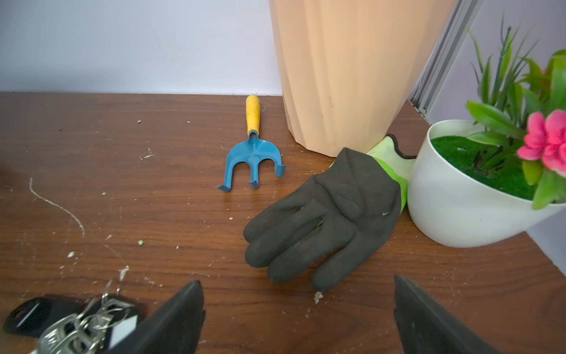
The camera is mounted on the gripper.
(1) Horizontally speaking, is the pot at (462, 213) right of the tool tip? True or false?
Solution: True.
(2) Given the gripper's current pointing direction, how far ahead of the fingertips is the pot at (462, 213)?
Solution: 70 mm.
(3) I need to center on the dark glove at (337, 216). Shift left or right?
Solution: Right.
(4) If we only count the gripper's forward direction, how far is the dark glove at (337, 216) from the fingertips?
Solution: 97 mm.
